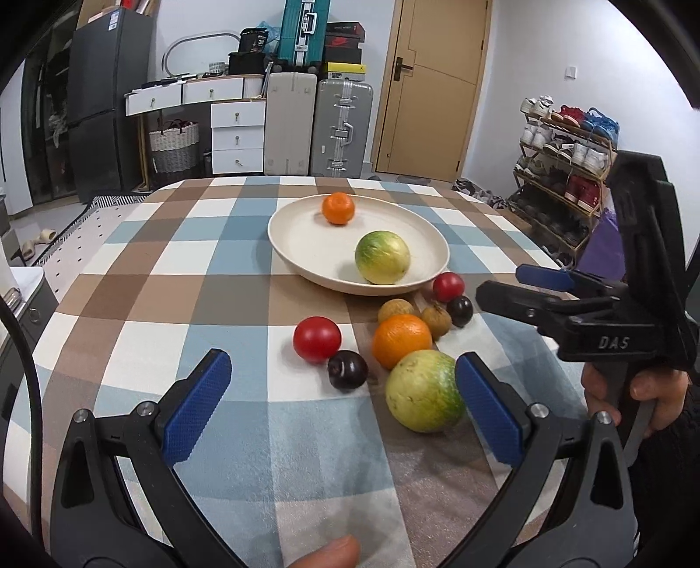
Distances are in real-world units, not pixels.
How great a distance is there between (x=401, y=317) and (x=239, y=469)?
0.509ft

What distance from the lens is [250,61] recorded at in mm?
1551

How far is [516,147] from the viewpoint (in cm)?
199.5

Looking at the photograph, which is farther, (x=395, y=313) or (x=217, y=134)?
(x=217, y=134)

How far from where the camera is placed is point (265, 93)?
1.59 meters

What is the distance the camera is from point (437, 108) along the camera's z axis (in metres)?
2.30

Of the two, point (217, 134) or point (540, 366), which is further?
point (217, 134)

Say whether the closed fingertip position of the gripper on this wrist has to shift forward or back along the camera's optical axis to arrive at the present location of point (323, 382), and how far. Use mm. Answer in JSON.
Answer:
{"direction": "forward", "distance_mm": 59}

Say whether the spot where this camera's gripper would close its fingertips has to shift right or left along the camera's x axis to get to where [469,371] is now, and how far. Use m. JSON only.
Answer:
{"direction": "right", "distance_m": 0.050}

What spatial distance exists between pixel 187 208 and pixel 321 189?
0.26 m

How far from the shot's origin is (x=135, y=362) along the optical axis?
0.546 feet

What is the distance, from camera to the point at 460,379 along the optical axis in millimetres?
98

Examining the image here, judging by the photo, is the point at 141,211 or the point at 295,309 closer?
the point at 295,309

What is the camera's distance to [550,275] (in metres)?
0.21

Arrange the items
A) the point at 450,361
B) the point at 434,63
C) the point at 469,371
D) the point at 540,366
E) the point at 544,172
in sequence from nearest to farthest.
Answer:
the point at 469,371
the point at 450,361
the point at 540,366
the point at 544,172
the point at 434,63

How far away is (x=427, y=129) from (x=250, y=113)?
1.78 metres

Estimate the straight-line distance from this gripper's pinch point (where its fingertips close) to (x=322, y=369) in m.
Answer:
0.08

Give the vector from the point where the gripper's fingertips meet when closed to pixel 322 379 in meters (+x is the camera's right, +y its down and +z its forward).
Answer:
(-0.015, 0.045, 0.062)

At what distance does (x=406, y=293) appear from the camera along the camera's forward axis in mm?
287

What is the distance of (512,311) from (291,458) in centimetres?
18.1

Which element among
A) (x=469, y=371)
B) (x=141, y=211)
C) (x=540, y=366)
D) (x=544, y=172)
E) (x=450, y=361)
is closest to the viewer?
(x=469, y=371)

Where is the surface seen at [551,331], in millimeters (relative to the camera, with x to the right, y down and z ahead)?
(145, 40, 142)

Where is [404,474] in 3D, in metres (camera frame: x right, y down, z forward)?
(0.040, 0.128, 0.133)

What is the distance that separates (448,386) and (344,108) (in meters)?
2.02

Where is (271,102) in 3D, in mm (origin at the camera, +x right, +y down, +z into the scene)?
(-519, -1250, 1626)

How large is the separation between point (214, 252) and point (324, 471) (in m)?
0.27

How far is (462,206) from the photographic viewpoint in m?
0.56
